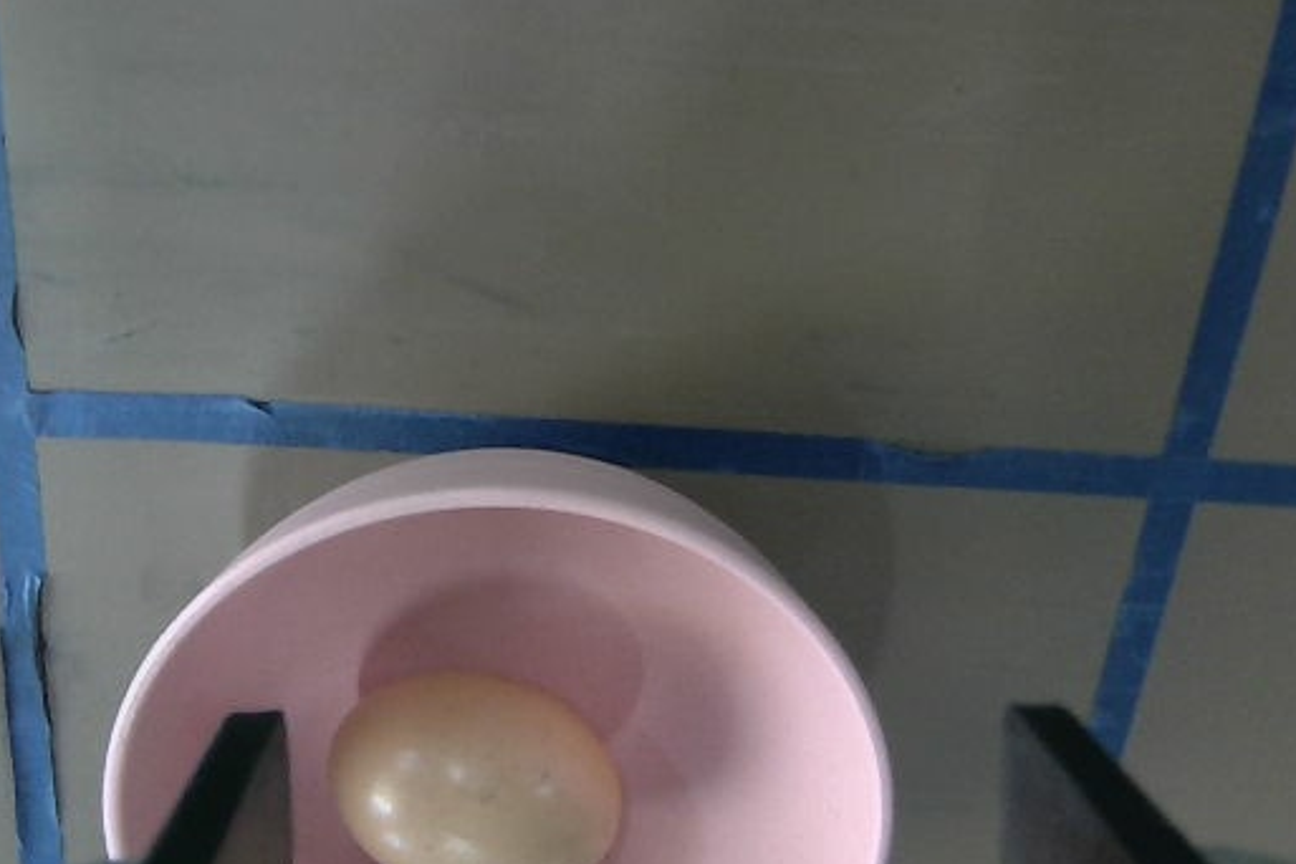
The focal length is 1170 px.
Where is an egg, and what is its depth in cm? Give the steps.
Location: (476, 786)
Edges: (332, 788), (620, 788)
Size in the image = 620 - 332 = 288 px
Real size ~ 5.7 cm
Depth = focal length * real size / size in the image = 1170 * 5.7 / 288 = 23.2 cm
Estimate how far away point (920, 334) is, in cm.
23.0
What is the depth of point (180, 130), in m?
0.22
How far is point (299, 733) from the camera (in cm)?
23.8
